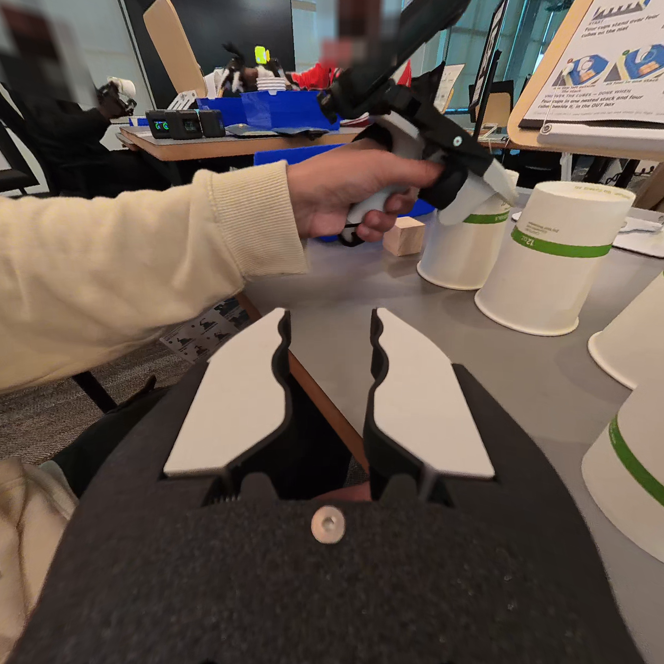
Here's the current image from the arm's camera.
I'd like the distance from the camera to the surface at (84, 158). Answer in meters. 1.648 m
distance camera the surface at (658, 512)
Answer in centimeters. 11.6 cm
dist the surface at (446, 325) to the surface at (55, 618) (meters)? 0.270 m
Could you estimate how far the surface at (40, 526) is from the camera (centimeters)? 21.4 cm
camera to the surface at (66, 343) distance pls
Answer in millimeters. 237 mm
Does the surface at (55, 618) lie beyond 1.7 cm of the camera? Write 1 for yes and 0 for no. 1
